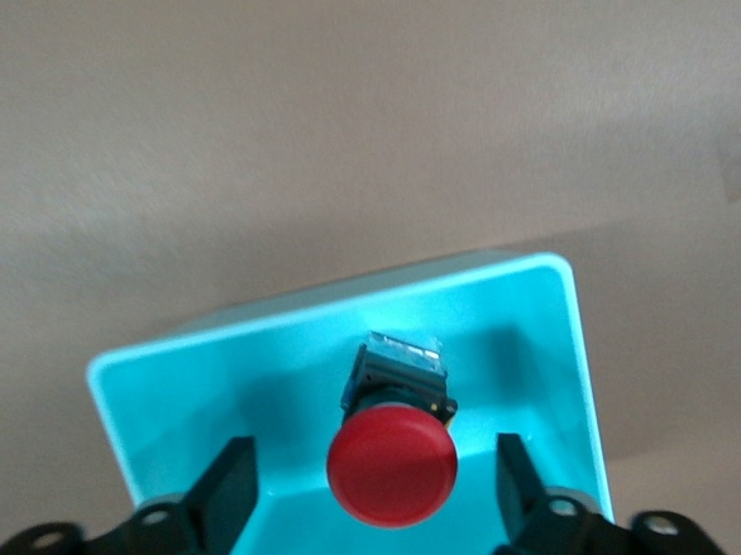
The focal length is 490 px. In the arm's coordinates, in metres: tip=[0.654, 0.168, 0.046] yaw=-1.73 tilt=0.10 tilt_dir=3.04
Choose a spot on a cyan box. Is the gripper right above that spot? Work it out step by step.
Cyan box: pixel (531, 338)
Going straight down, the gripper lands at: (377, 453)
Error right in the picture ≈ 0.059 m
Error up in the picture ≈ 0.028 m
Picture right, in the arm's axes = (cos(yaw), sin(yaw)) = (cos(-1.73), sin(-1.73)) = (-0.159, -0.987)
Picture up, in the arm's axes = (-sin(yaw), cos(yaw)) = (0.987, -0.159)
Move = error right * picture right + error up * picture up = 0.059 * (-0.159, -0.987) + 0.028 * (0.987, -0.159) = (0.018, -0.063) m
New position = tip + move = (0.654, 0.168) + (0.018, -0.063) = (0.672, 0.105) m
Distance to move = sqrt(0.018^2 + (-0.063)^2) = 0.066 m
Lined up (within 0.02 m)? 0.066 >= 0.02, so no
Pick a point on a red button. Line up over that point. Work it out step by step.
Red button: pixel (391, 465)
Going straight down, the gripper lands at: (377, 453)
Error right in the picture ≈ 0.005 m
Error up in the picture ≈ 0.010 m, ignoring height (the point only appears below the landing spot because of the viewpoint)
Picture right, in the arm's axes = (cos(yaw), sin(yaw)) = (cos(-1.73), sin(-1.73)) = (-0.159, -0.987)
Picture up, in the arm's axes = (-sin(yaw), cos(yaw)) = (0.987, -0.159)
Move = error right * picture right + error up * picture up = 0.005 * (-0.159, -0.987) + 0.010 * (0.987, -0.159) = (0.009, -0.007) m
New position = tip + move = (0.654, 0.168) + (0.009, -0.007) = (0.663, 0.161) m
Distance to move = sqrt(0.009^2 + (-0.007)^2) = 0.011 m
Lined up to begin with (within 0.02 m)? 0.011 < 0.02, so yes
